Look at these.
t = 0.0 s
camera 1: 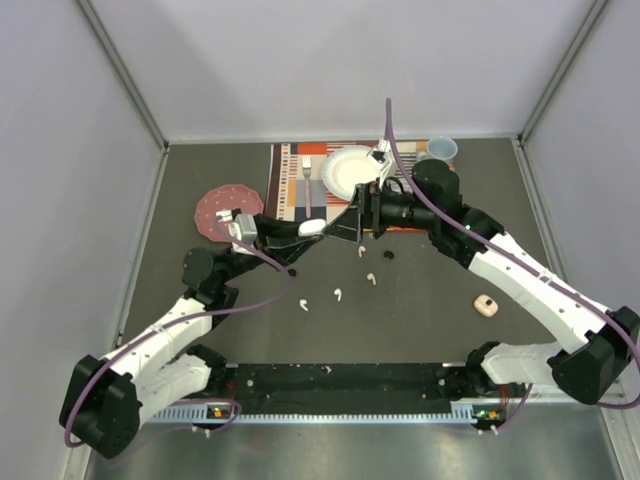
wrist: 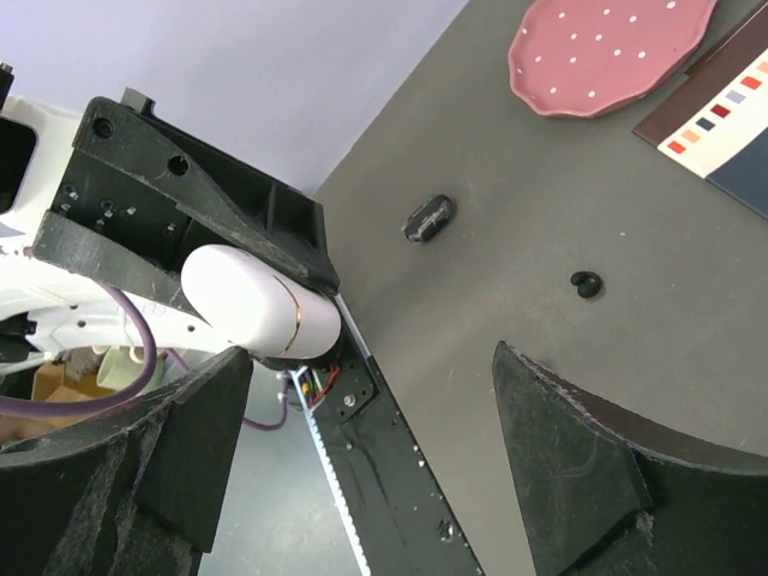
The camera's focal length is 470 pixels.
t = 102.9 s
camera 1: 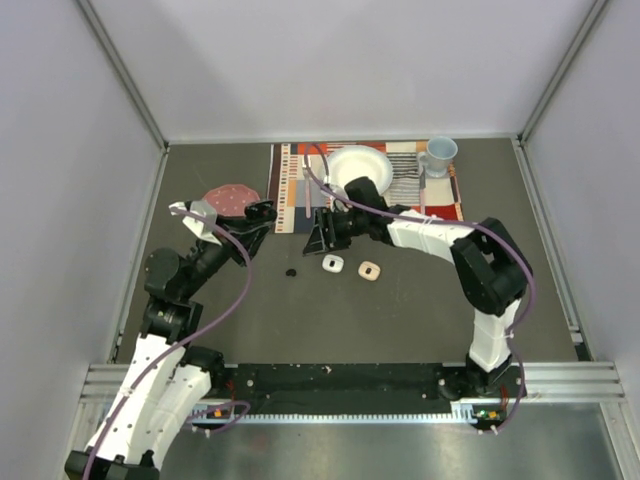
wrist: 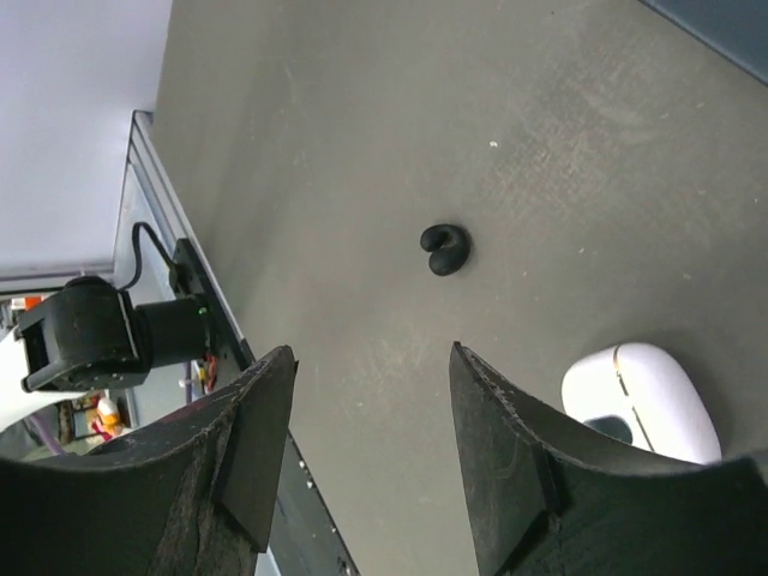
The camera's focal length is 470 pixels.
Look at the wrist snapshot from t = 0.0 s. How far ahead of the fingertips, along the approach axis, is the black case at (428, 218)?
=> 13.0in
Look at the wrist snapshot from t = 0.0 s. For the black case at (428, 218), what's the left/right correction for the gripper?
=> right by 2.2in
